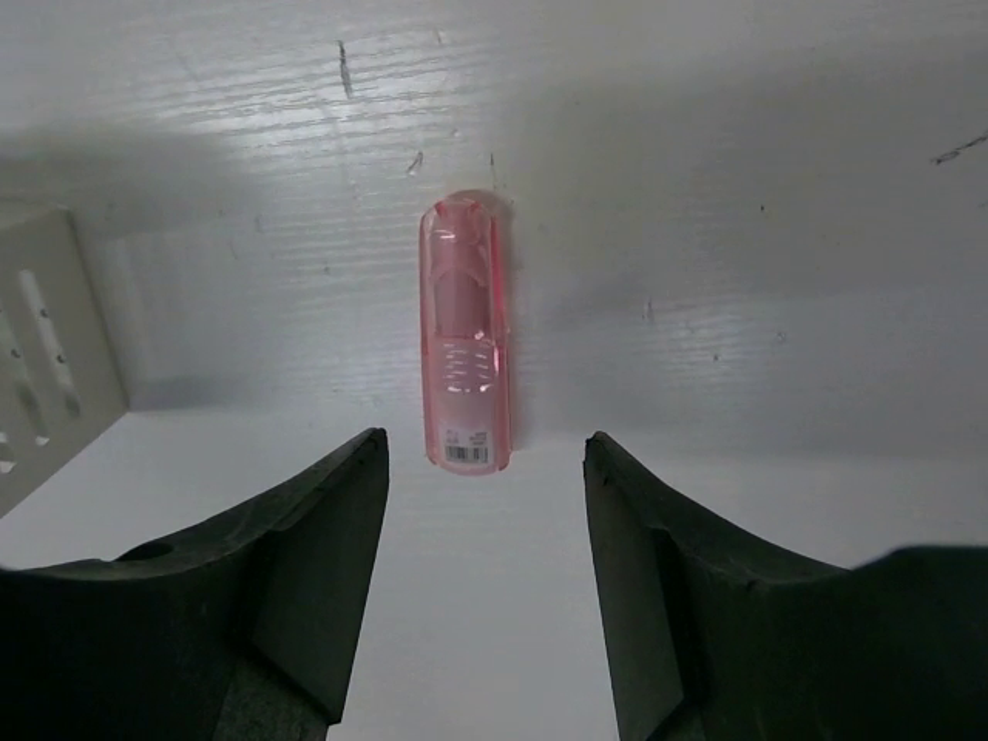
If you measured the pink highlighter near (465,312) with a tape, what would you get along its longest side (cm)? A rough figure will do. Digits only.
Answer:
8
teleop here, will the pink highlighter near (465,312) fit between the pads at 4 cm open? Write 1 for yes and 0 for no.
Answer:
1
